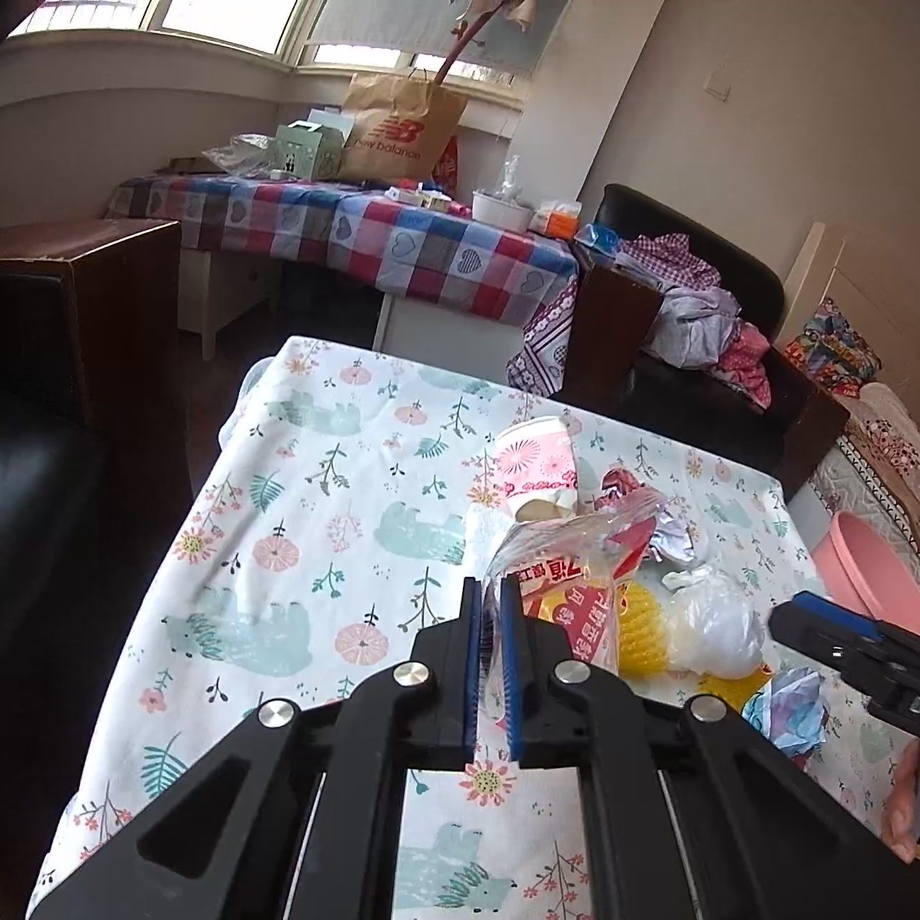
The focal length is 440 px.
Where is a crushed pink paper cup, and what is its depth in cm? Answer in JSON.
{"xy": [532, 451], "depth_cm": 27.2}
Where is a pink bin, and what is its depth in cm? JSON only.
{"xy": [843, 570], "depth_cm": 31.7}
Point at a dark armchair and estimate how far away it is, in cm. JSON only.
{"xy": [627, 384], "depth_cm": 97.7}
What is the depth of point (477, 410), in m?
0.338
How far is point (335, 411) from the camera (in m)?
0.285
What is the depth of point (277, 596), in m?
0.174
